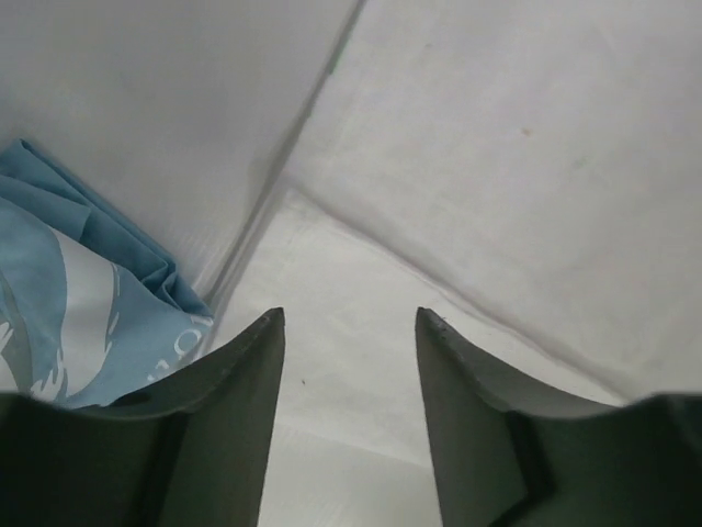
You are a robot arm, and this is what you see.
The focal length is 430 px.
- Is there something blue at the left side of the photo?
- Yes, there is a blue item with white markings at the left.
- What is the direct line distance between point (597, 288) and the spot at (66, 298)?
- The real-world distance between point (597, 288) and the spot at (66, 298) is approximately 30.7 cm.
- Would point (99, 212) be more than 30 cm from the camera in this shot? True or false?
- False
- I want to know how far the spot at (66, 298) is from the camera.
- The spot at (66, 298) has a depth from the camera of 16.8 cm.
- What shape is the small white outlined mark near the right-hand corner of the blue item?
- A ring
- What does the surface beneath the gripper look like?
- It is a pale, whitish-grey surface with visible seams or edges running across it.
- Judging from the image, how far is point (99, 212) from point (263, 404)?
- The distance separating point (99, 212) and point (263, 404) is roughly 13.2 cm.
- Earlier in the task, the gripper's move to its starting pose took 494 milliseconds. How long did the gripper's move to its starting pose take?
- 494 milliseconds
